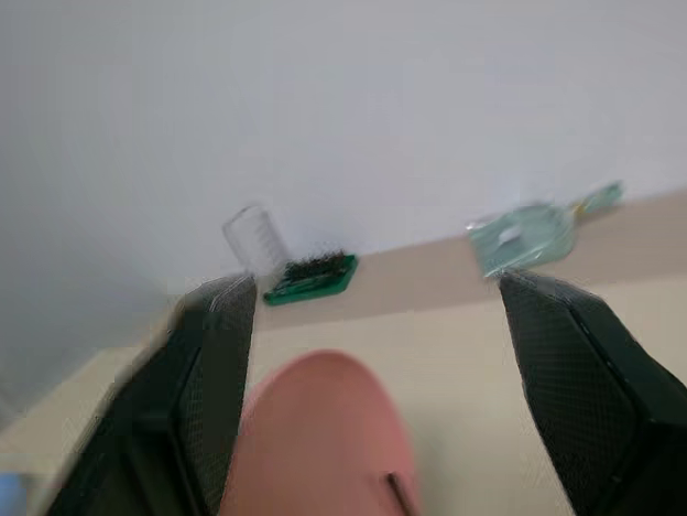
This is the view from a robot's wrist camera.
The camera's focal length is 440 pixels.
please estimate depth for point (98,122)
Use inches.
32.4 inches
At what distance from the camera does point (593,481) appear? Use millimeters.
67 millimeters
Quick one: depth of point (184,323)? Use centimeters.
7.1 centimeters
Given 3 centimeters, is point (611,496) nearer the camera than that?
no
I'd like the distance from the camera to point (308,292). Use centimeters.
72.0 centimeters
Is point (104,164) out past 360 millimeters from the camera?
yes
